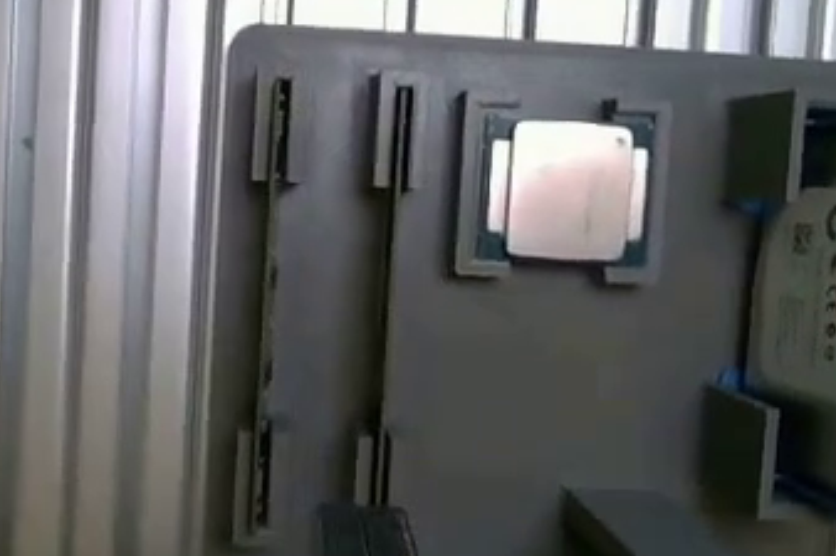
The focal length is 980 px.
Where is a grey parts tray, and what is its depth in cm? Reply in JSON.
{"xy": [535, 379], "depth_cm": 31.6}
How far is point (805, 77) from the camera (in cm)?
31.5
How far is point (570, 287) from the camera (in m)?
0.314
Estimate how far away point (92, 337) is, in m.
0.318
